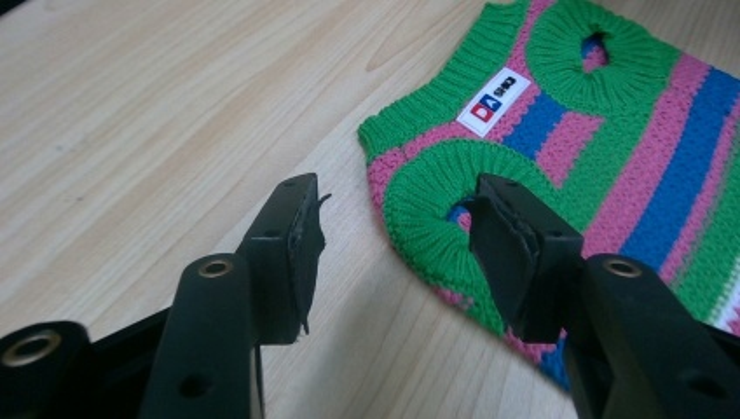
Input: How far does point (332, 240) lie from the point of view of this shot? Roughly is fine.
Output: The photo places point (332, 240) at a depth of 15 centimeters.
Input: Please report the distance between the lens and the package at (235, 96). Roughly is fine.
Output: I don't see any package in this image.
Input: how far away is point (405, 175) from the camera in this shot
Roughly is fine.
Output: Relative to the camera, point (405, 175) sits at a depth of 15 centimeters.
Input: Point to a green ribbed armhole, then give the depth in cm.
Output: (437, 198), 15 centimeters
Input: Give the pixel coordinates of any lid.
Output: I'd need a view that shows the lid, and this one doesn't.
